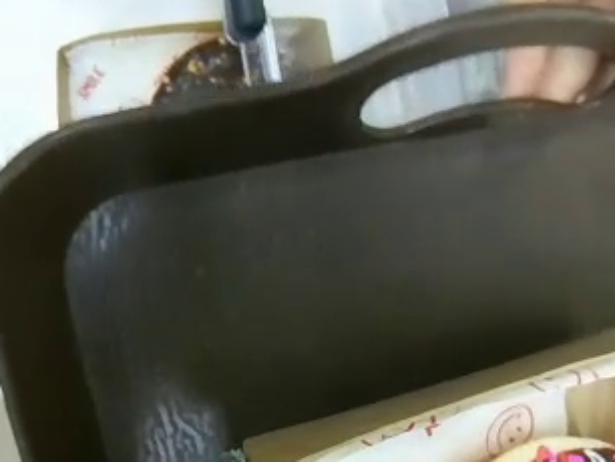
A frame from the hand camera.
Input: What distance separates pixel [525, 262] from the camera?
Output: 22.0cm from the camera.
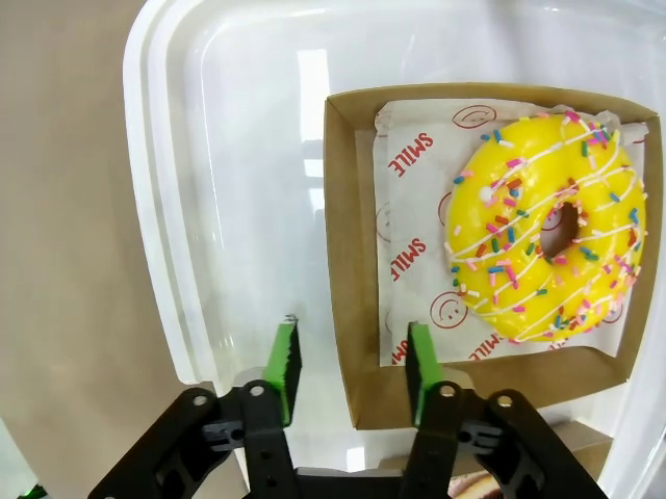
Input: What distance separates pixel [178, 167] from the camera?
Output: 14.3cm from the camera.
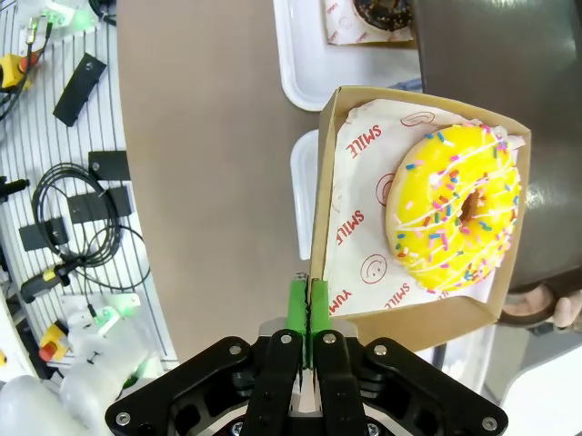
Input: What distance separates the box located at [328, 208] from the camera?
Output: 15.6cm from the camera.
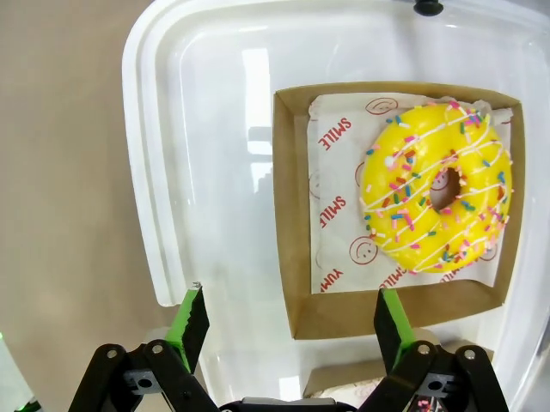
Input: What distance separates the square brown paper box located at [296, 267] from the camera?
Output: 17.9cm from the camera.
